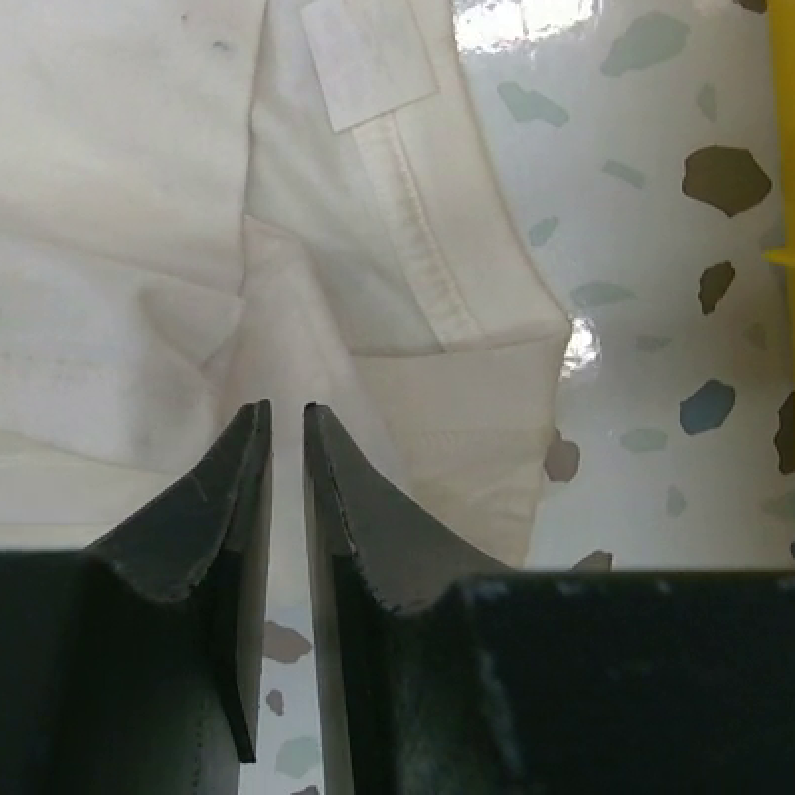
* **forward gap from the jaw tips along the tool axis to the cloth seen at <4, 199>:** 7 cm.
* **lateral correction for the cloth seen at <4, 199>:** Left 7 cm.
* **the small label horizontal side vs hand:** Right.
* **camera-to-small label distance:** 19 cm.
